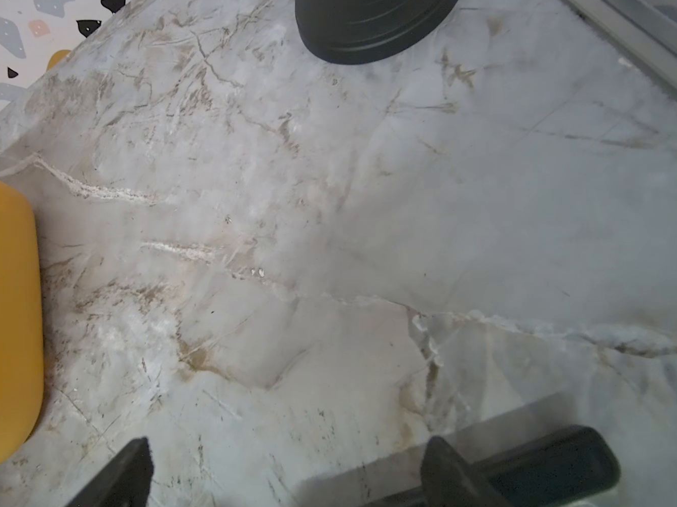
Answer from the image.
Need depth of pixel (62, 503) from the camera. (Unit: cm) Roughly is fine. 19 cm
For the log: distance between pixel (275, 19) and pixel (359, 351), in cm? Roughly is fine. 25 cm
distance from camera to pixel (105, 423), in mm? 200 mm
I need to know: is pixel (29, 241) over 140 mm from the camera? yes
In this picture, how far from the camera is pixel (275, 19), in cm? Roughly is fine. 27 cm
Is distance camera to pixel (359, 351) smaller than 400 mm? yes
